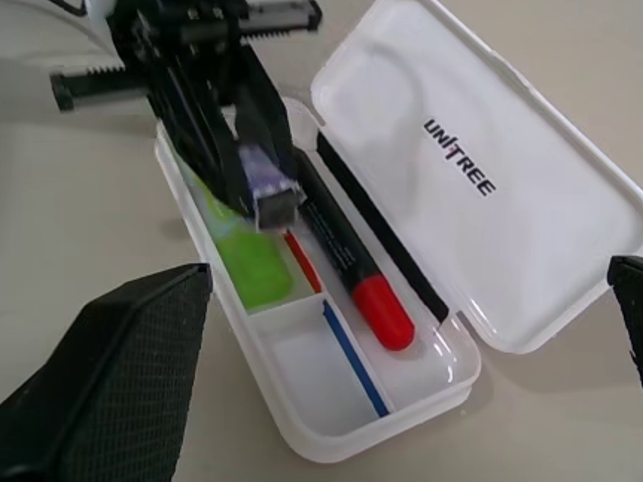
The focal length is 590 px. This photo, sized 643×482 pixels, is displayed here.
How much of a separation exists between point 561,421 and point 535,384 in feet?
0.062

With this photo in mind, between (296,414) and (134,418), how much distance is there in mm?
167

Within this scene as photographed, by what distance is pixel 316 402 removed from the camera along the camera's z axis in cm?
23.7

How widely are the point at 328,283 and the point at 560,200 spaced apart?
4.44 inches

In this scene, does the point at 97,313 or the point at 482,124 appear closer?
the point at 97,313

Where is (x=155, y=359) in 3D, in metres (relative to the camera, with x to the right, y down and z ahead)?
(-0.022, 0.016, 0.079)

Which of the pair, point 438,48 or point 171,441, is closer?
point 171,441

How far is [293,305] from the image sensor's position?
25.3 centimetres

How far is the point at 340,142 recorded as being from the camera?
1.070ft

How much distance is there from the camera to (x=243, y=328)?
0.246m

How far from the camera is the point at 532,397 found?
247mm

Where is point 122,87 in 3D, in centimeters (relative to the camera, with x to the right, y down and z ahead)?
(-7.7, -6.0, 23.4)

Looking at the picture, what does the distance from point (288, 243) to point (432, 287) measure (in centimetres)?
7.2

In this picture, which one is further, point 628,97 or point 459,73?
point 628,97

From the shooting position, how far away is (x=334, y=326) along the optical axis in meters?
0.261

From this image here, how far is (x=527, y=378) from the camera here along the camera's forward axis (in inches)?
9.99

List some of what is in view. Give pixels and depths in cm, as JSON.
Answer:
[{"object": "open pencil case", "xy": [491, 176], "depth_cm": 26.2}, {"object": "green highlighter", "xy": [249, 258], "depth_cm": 27.1}, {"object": "red marker", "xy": [352, 267], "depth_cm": 27.5}]

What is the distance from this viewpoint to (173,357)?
86mm
